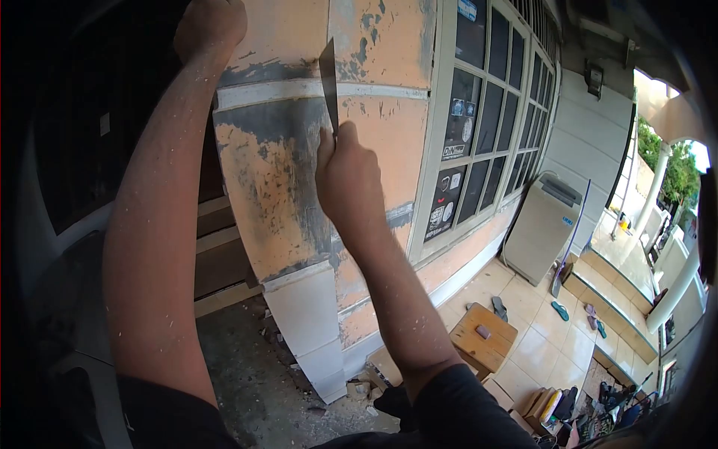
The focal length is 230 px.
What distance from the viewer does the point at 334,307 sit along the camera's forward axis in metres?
0.560

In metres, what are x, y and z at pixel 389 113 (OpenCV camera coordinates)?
(0.050, -0.240, 0.451)

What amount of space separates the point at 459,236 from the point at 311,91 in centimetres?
99.5

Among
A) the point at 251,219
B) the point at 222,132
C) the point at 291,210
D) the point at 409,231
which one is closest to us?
the point at 222,132

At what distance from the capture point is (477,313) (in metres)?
0.949

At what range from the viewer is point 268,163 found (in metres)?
0.290

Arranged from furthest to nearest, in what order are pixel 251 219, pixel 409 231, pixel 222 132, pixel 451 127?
pixel 409 231 > pixel 451 127 > pixel 251 219 > pixel 222 132

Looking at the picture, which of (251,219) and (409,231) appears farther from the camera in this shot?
(409,231)

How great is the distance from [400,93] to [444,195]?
449mm

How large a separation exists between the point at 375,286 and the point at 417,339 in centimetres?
9.8

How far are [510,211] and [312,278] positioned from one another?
1.717 meters

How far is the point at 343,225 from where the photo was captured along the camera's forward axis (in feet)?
0.782

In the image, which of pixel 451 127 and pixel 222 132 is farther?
pixel 451 127

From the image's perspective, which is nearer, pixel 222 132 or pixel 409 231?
pixel 222 132

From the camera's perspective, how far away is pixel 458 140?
694 mm

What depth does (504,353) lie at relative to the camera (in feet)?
2.483

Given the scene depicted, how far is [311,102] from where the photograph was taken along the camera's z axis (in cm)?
28.0

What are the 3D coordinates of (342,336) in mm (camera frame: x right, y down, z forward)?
(-97, 449, 845)

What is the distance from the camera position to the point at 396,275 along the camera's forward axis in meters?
0.247

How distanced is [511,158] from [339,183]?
1.233 meters

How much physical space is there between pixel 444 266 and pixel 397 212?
24.86 inches

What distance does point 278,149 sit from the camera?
289 mm

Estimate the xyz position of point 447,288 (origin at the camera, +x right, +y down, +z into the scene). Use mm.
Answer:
(536, 419, 1419)
